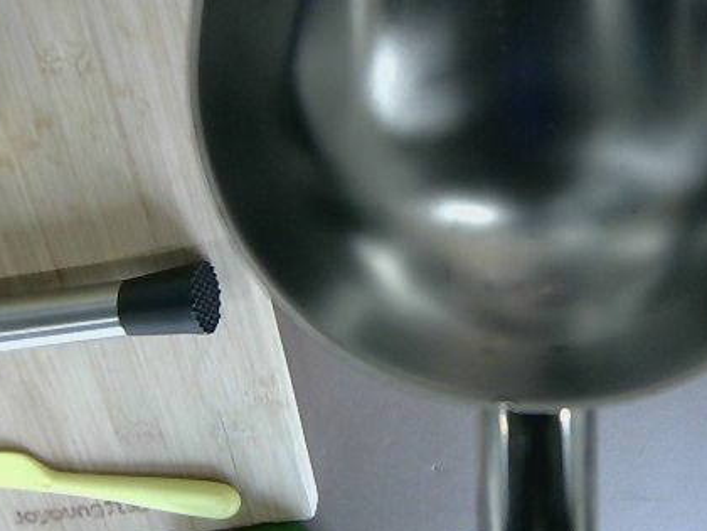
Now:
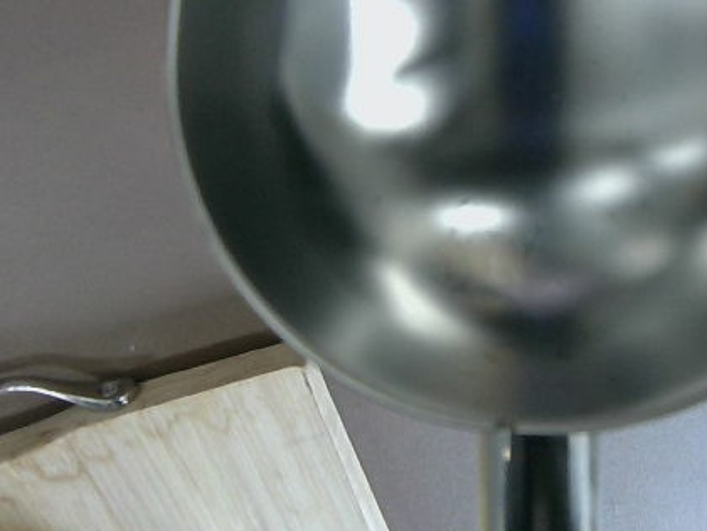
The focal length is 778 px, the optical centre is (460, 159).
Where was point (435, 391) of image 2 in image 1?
moved
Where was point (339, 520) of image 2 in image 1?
[166, 50]
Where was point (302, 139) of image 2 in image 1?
moved
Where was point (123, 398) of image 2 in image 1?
out of view
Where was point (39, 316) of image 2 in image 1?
out of view
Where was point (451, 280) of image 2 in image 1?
moved
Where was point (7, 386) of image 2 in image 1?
out of view
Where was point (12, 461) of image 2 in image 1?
out of view
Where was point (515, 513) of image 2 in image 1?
on the gripper
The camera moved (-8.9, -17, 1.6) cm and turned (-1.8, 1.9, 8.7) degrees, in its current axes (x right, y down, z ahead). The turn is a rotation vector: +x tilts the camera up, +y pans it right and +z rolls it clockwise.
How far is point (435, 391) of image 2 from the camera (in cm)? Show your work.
Same point in image 1: it moved, so can't triangulate
Depth ≈ 11.4 cm
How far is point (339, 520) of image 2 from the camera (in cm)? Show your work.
Same point in image 1: (166, 50)
Lens distortion: small
With the camera's turn undone = (166, 50) rotated by (1.8, -1.9, -8.7) degrees = (120, 72)
Shift in y = 72 - 520 = -448 px
Pixels from centre = 72 - 159 = -87 px
Depth = (focal length × move down - pixels from centre × move ahead) / shift = (778 × (-17) - (-87) × 1.6) / (-448) = (-13226 - (-139.2)) / (-448) = -13086.8 / (-448) = 29.2 cm
